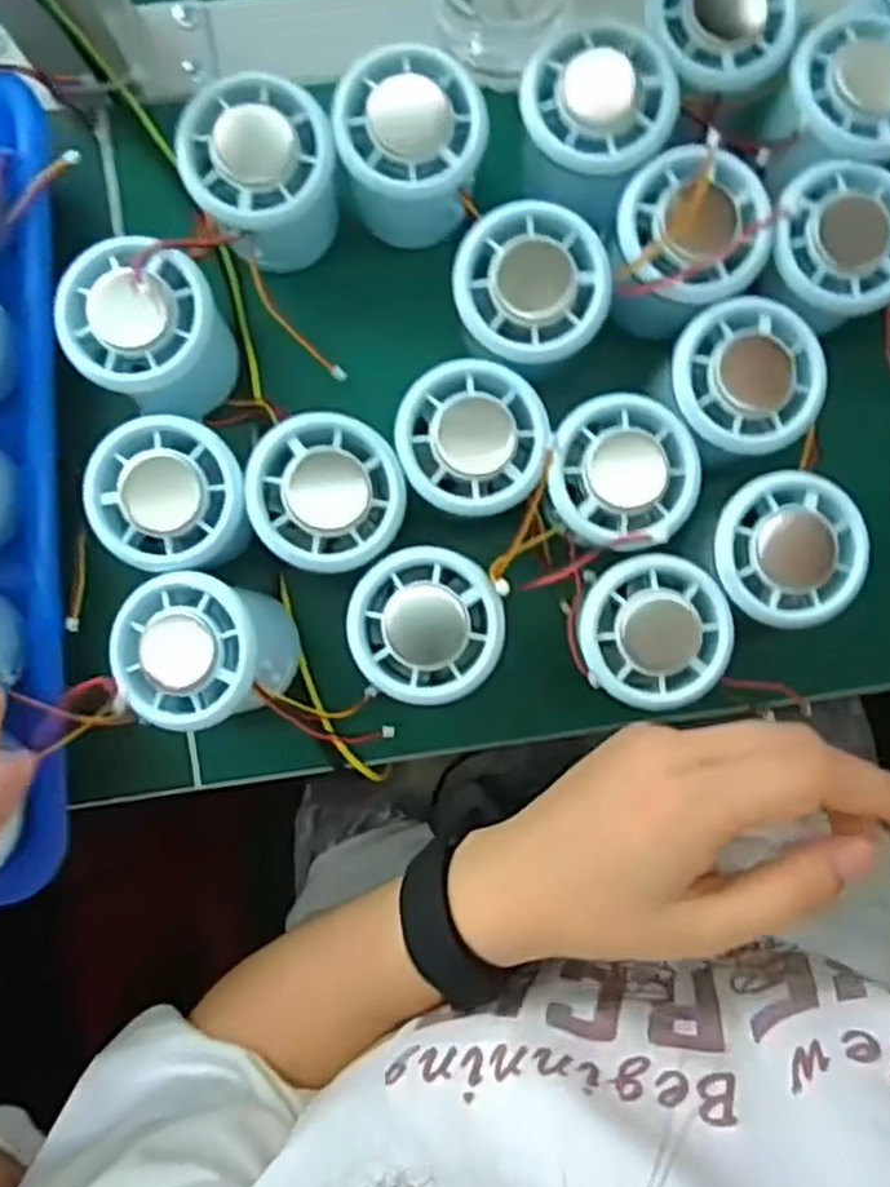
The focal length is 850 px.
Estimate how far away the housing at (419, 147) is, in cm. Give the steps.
Edges: (410, 43), (410, 250)
Physical span ≈ 8.4 cm
Span in pixels = 250 − 43 = 207 px
Depth = focal length × physical span / span in pixels = 850 × 8.4 / 207 = 34.5 cm
